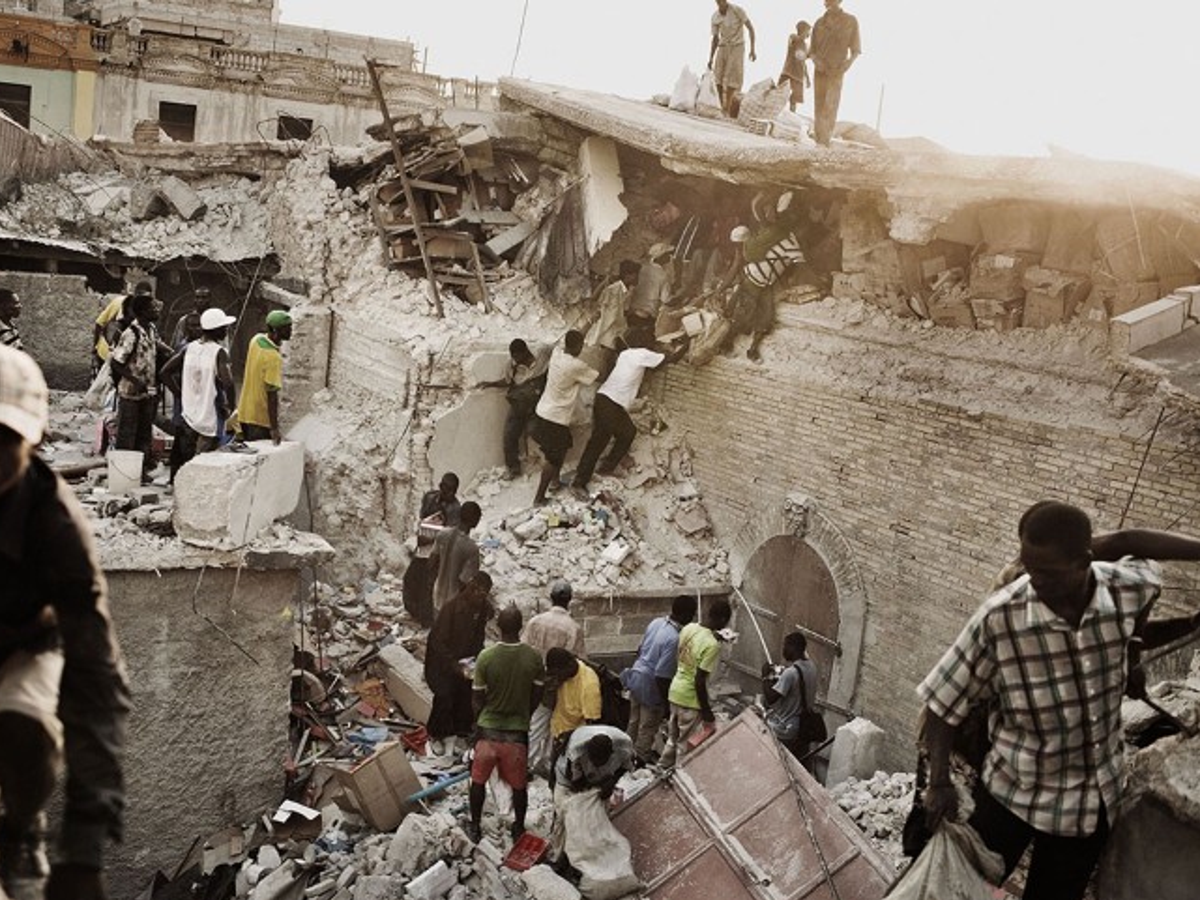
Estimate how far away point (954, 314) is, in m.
10.219
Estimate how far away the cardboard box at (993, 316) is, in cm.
980.5
